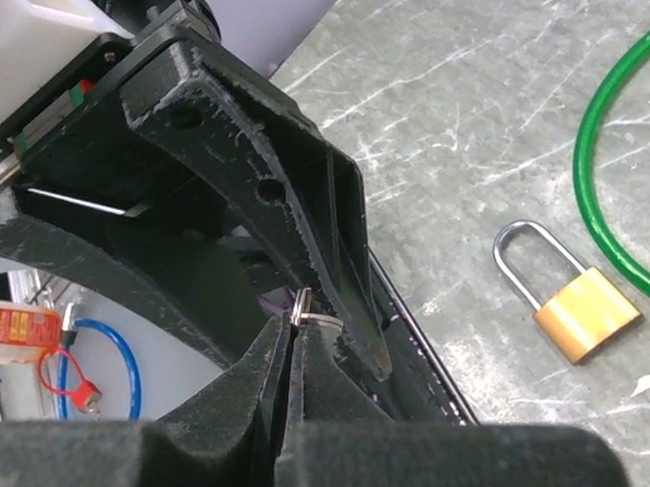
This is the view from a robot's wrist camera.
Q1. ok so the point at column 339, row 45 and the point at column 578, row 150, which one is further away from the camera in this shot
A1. The point at column 339, row 45.

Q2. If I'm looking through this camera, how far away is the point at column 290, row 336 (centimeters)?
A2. 12.2 centimetres.

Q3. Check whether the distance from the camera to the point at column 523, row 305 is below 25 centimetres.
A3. Nope.

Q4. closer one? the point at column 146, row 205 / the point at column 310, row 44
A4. The point at column 146, row 205.

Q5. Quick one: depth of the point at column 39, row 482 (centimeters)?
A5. 3.0 centimetres.

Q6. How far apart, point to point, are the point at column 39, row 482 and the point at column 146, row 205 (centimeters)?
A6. 15.8 centimetres.

